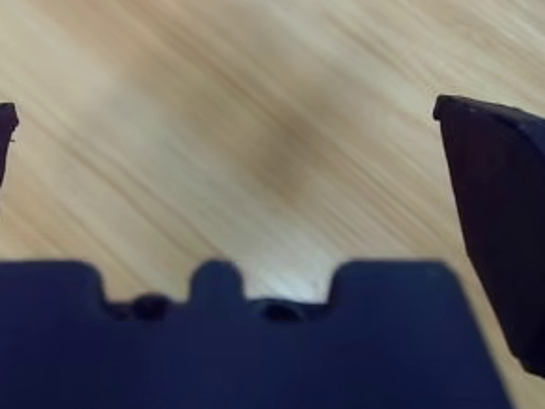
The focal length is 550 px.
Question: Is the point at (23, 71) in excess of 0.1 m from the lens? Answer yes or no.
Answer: yes

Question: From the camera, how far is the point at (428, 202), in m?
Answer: Its depth is about 0.302 m.

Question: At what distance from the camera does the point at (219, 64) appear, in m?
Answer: About 0.298 m from the camera.

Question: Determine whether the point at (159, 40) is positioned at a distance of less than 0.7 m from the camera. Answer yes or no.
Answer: yes

